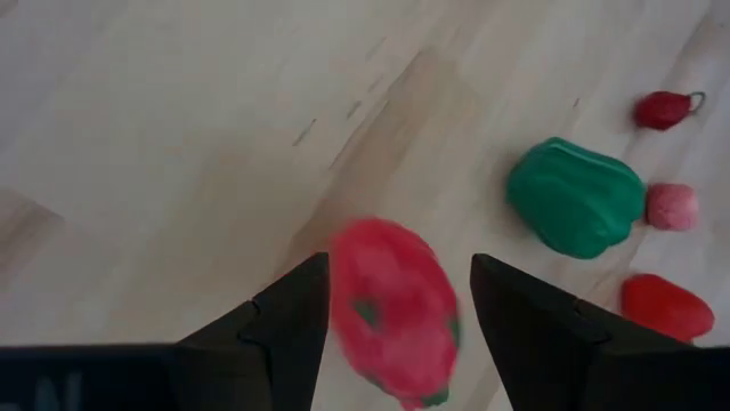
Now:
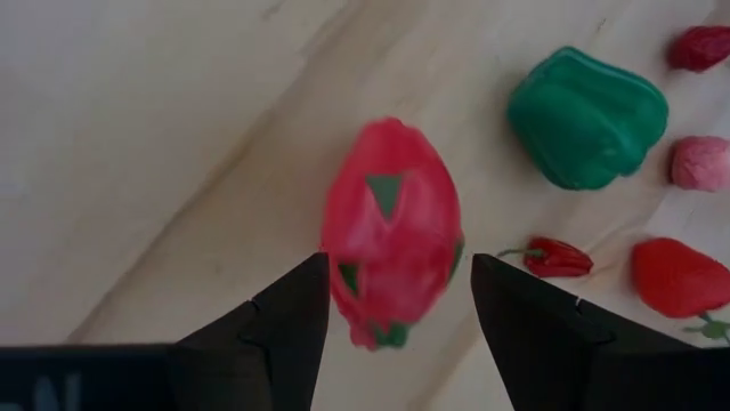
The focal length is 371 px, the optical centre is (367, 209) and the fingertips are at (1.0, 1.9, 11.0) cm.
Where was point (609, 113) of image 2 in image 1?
[592, 195]
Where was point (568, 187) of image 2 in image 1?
[564, 253]
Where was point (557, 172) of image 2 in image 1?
[553, 242]
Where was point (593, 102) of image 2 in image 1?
[582, 188]
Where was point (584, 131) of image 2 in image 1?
[576, 214]
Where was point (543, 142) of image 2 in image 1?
[540, 219]
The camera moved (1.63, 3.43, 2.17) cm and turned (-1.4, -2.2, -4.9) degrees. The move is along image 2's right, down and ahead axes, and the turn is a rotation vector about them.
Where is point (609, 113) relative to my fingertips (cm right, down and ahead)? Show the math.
In image 1: (592, 195)
Lens distortion: small
With the camera's turn undone = (592, 195) rotated by (1.4, 2.2, 4.9) degrees = (613, 206)
Parallax in y = 206 - 113 = 93 px
Pixels from centre = 206 - 209 = -3 px
Depth = (focal length * move down - pixels from centre * move ahead) / parallax = (371 * 3.43 - (-3) * 2.17) / 93 = (1272.53 - (-6.51)) / 93 = 1279.04 / 93 = 13.8 cm
Right of the camera = (x - centre x) * depth / focal length = (609 - 367) * 13.8 / 371 = 9.0 cm
Down from the camera = (y - centre y) * depth / focal length = (113 - 209) * 13.8 / 371 = -3.6 cm
From the fingertips = (right, down, depth) - fingertips = (9.0, -3.6, 13.8) - (1.0, 1.9, 11.0) = (8.0, -5.5, 2.8) cm
Between the fingers? no
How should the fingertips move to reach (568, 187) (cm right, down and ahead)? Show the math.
In image 1: (564, 253)
Lens distortion: small
With the camera's turn undone = (564, 253) rotated by (1.4, 2.2, 4.9) degrees = (578, 262)
Parallax in y = 262 - 187 = 75 px
Pixels from centre = 262 - 209 = 53 px
Depth = (focal length * move down - pixels from centre * move ahead) / parallax = (371 * 3.43 - 53 * 2.17) / 75 = (1272.53 - 115.01) / 75 = 1157.52 / 75 = 15.4 cm
Right of the camera = (x - centre x) * depth / focal length = (568 - 367) * 15.4 / 371 = 8.3 cm
Down from the camera = (y - centre y) * depth / focal length = (187 - 209) * 15.4 / 371 = -0.9 cm
From the fingertips = (right, down, depth) - fingertips = (8.3, -0.9, 15.4) - (1.0, 1.9, 11.0) = (7.3, -2.8, 4.4) cm
Between the fingers? no
